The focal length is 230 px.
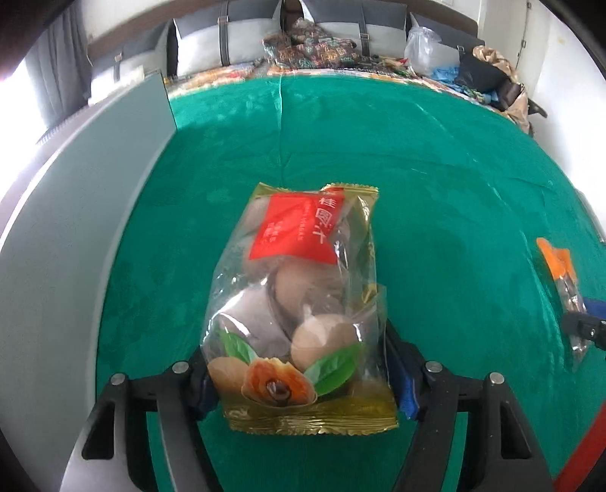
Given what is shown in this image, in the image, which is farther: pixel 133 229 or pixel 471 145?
pixel 471 145

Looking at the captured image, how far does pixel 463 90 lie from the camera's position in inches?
29.06

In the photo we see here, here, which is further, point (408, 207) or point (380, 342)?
point (408, 207)

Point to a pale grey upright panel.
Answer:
(76, 227)

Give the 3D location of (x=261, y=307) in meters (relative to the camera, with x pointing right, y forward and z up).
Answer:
(-0.016, 0.082, -0.017)

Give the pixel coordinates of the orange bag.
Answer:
(564, 280)

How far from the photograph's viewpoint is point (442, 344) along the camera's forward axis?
0.118 m

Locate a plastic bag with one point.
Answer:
[428,53]

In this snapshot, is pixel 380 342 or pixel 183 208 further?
pixel 183 208

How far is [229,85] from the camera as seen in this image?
1.224ft

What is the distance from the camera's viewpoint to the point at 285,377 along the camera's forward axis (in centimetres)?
7.2

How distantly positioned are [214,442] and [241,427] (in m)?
0.042

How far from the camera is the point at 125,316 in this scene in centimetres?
12.5

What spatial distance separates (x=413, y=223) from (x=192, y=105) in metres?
0.413

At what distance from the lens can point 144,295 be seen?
134mm

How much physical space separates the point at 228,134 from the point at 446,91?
1056 millimetres

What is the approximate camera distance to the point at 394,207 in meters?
0.175

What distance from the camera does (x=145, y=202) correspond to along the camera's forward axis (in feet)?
0.601

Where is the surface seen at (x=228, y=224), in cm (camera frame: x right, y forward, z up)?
(-5.7, 16.6, 2.7)

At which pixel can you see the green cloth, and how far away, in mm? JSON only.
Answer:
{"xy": [417, 170], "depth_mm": 204}

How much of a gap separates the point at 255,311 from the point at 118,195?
18.4 centimetres
